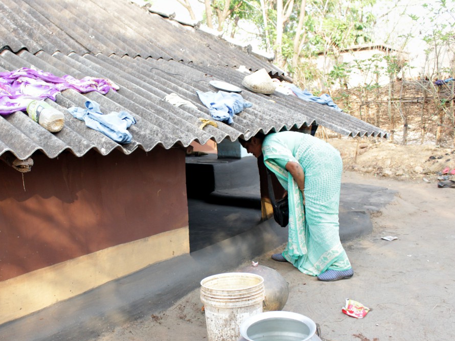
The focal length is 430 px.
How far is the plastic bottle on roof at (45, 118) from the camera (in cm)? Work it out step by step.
Endpoints: (28, 103), (63, 127)
Physical size ≈ 31.3 cm
Size in pixels = √((63 − 28)² + (127 − 103)²) = 42 px
Depth = focal length × physical size / size in pixels = 430 × 31.3 / 42 = 320.5 cm
